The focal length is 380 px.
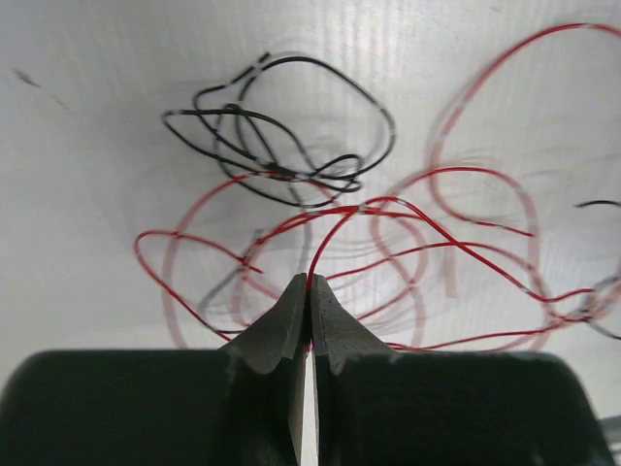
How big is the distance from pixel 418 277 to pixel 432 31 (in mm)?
106

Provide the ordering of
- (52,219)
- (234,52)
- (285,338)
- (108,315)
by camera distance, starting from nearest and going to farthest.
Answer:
(285,338)
(234,52)
(52,219)
(108,315)

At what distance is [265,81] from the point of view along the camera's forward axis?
130 millimetres

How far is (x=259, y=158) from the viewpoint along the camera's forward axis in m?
0.144

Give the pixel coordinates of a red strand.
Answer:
(339,211)

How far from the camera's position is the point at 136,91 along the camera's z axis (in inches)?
4.98

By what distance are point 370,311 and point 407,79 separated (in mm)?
109

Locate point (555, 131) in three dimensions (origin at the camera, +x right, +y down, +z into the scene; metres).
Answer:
(0.099, -0.044, 0.154)

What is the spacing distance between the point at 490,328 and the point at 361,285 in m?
0.085

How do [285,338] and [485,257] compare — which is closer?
[285,338]

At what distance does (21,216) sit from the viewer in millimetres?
144

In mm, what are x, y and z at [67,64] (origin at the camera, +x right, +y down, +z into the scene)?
(-78, -55, 120)

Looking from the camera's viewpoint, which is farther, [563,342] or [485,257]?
[563,342]

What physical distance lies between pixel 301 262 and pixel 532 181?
10.7cm

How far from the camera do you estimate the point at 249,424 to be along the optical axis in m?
0.041

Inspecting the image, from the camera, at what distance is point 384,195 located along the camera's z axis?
0.159m

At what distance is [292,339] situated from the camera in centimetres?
8.4

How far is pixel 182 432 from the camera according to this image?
3.0 centimetres
